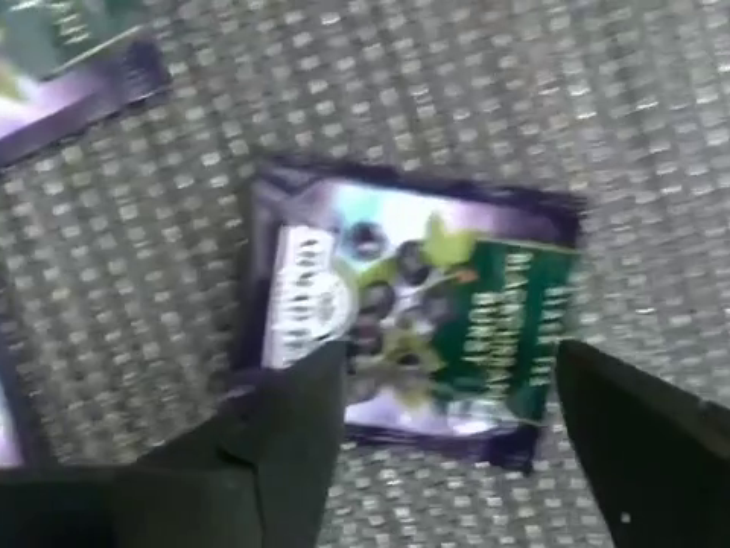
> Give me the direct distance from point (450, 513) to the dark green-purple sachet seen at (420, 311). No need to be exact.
about 52 millimeters
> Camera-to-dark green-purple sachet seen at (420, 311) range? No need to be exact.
about 118 millimeters
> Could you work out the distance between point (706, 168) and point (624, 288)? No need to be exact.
about 35 millimeters
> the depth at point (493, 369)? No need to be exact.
about 118 millimeters
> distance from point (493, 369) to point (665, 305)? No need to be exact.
about 46 millimeters
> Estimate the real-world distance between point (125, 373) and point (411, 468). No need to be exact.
about 74 millimeters
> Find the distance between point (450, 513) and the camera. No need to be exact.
about 123 millimeters
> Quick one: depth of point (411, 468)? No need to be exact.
about 121 millimeters
